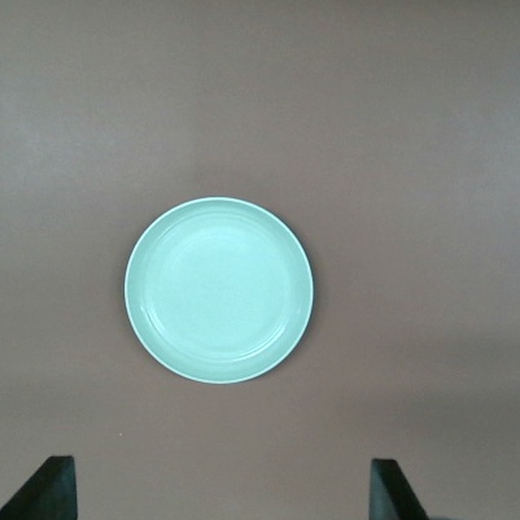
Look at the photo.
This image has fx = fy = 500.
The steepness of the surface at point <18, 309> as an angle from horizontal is 0 degrees.
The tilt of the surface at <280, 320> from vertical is 68 degrees.
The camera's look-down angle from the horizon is 85 degrees.
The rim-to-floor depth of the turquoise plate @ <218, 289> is 0.018 meters.
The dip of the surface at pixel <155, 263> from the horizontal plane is 18 degrees.
